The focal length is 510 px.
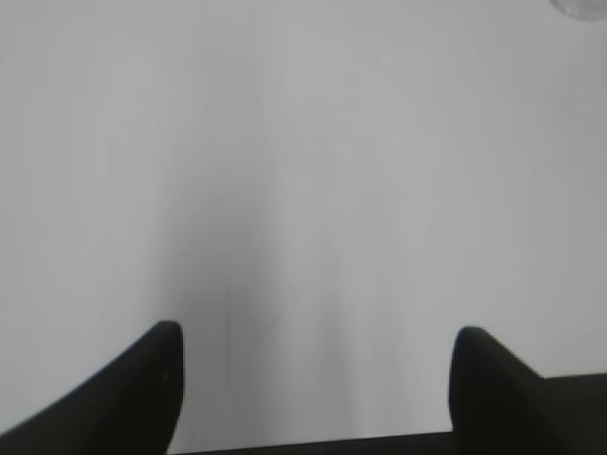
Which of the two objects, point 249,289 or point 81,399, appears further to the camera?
point 249,289

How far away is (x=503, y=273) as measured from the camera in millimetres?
319

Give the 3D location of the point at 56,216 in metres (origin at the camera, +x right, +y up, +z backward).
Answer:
(-0.166, 0.007, -0.347)

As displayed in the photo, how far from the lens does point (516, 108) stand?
0.365 metres

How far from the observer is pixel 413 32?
39.7 centimetres

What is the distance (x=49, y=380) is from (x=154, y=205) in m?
0.122

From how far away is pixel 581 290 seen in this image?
312 mm

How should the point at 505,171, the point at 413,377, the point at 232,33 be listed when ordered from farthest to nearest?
the point at 232,33 → the point at 505,171 → the point at 413,377

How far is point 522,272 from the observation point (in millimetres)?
318

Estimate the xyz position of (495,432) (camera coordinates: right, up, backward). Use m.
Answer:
(0.036, -0.038, -0.096)

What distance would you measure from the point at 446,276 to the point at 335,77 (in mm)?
171

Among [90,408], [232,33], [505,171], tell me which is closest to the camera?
[90,408]

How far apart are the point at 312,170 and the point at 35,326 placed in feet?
0.658

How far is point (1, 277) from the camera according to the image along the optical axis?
0.332 meters

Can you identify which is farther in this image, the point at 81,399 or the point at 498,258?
the point at 498,258

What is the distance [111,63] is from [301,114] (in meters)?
0.155

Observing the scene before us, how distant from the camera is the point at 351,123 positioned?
0.366m

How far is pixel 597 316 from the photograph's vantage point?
30.6 cm

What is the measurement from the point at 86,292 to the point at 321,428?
0.167m

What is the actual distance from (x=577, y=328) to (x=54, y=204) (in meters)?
0.344

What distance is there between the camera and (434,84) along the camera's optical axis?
377 millimetres

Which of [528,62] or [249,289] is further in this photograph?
[528,62]

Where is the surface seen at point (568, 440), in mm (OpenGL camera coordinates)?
(39, -31, -76)
